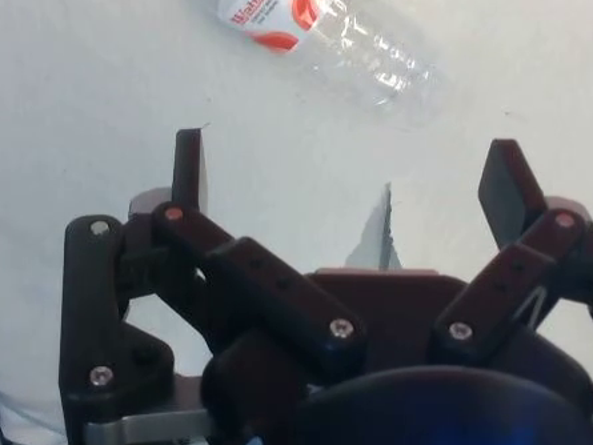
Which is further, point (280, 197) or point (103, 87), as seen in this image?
point (280, 197)

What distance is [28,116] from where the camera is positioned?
1.977ft

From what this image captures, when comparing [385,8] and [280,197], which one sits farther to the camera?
[280,197]

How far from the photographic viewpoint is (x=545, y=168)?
0.644 metres

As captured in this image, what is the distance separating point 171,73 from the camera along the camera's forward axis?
583 mm

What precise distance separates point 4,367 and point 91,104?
12.93 inches

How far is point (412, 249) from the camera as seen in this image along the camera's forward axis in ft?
2.235

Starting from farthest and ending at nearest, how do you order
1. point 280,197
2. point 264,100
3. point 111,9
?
point 280,197 > point 264,100 > point 111,9

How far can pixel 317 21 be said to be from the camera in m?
0.496

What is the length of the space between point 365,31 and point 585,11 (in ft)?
0.528

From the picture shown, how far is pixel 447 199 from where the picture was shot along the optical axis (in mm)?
661

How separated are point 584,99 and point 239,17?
26.7 centimetres

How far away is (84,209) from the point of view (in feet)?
2.172

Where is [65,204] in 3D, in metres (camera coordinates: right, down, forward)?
(-0.188, -0.015, 0.656)

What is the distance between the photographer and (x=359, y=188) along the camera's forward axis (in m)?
0.652

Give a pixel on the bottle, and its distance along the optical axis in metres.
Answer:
(297, 8), 0.489 metres

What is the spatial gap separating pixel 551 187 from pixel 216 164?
26.3 centimetres

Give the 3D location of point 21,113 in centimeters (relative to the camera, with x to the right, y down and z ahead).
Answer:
(-20.4, -8.1, 60.1)
